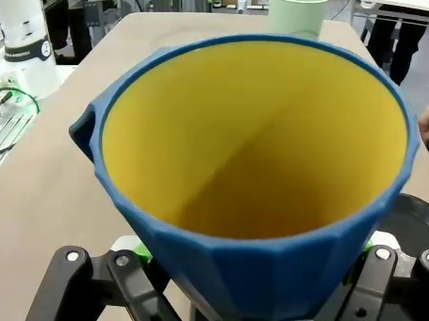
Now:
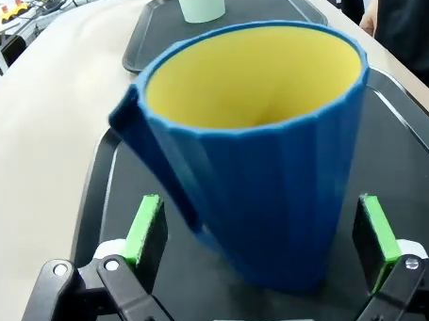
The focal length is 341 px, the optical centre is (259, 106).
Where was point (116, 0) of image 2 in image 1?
[194, 21]
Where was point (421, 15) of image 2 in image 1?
out of view
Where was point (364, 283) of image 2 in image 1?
out of view
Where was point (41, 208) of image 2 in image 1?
hidden
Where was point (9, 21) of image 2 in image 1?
out of view
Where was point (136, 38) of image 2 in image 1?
hidden
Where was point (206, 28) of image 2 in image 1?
hidden
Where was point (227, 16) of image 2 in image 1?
hidden
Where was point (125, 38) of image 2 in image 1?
hidden
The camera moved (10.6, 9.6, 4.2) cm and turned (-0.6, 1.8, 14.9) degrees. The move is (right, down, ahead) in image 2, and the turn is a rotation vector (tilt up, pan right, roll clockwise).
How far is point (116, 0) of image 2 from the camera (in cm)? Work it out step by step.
Same point in image 1: (194, 21)
Lens distortion: too large to triangulate
Estimated depth ≈ 75.6 cm
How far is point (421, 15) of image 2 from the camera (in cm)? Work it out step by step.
Same point in image 1: out of view, so can't triangulate
Estimated depth ≈ 36.4 cm
